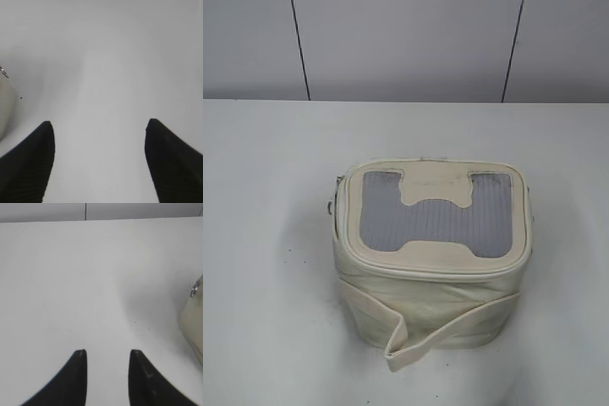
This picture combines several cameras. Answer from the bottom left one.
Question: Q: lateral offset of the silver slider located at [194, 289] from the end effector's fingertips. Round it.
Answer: right 14 cm

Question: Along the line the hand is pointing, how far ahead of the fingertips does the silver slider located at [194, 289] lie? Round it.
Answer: 26 cm

